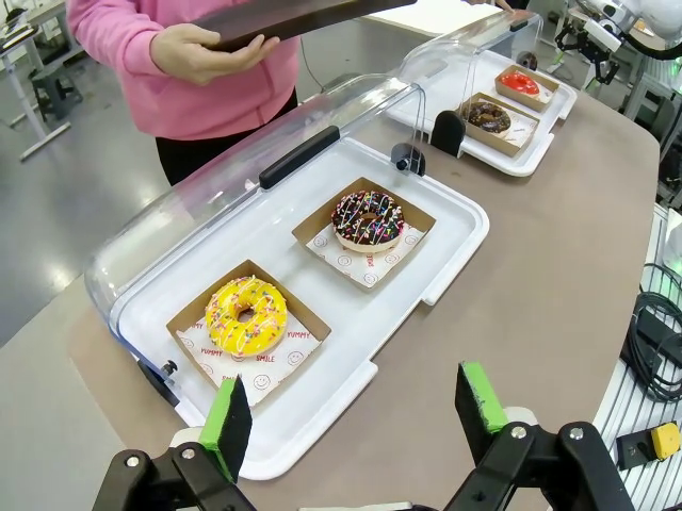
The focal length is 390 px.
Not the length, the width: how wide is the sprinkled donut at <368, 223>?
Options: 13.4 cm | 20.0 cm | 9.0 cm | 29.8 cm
9.0 cm
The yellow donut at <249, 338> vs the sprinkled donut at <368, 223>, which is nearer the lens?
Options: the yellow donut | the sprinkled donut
the yellow donut
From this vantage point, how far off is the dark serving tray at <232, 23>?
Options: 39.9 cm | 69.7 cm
39.9 cm
